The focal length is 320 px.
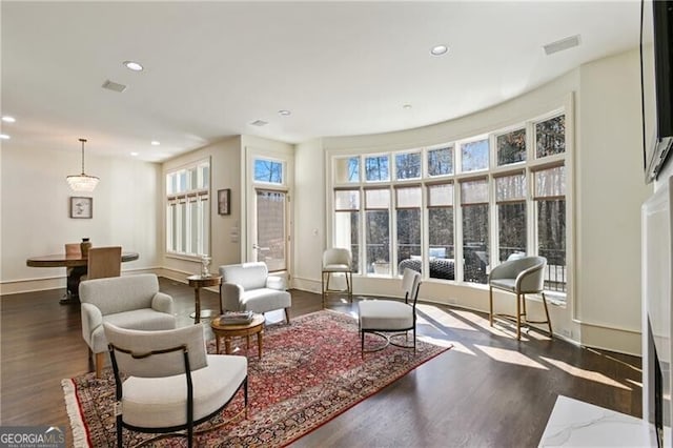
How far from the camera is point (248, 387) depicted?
2.78 m

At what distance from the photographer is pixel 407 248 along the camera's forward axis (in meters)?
6.08

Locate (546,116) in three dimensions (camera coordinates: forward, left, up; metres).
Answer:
(4.18, -2.77, 1.42)

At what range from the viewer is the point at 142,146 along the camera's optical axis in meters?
7.08

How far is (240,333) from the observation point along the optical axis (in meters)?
3.13

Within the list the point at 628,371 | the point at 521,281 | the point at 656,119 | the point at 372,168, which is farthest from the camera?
the point at 372,168

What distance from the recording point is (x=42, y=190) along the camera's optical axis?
707cm

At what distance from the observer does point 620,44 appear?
3205 millimetres

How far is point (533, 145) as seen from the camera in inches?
173

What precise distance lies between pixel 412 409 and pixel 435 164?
4.34 m

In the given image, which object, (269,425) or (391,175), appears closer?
(269,425)

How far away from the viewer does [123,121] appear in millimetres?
5352

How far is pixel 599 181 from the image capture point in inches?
140

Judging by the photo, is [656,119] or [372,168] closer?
[656,119]

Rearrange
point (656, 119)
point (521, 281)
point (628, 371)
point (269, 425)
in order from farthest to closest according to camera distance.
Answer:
1. point (521, 281)
2. point (628, 371)
3. point (269, 425)
4. point (656, 119)

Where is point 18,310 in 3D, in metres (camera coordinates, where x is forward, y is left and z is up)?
(5.35, 5.37, -1.46)

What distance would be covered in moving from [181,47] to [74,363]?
3414 mm

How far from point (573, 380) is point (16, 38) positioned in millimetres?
6014

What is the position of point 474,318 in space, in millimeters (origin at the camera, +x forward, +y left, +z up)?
(4762, -2076, -1413)

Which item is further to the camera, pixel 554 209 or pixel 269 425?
pixel 554 209

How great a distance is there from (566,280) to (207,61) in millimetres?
4886

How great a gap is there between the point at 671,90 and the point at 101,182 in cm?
973

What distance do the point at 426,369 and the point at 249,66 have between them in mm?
3709
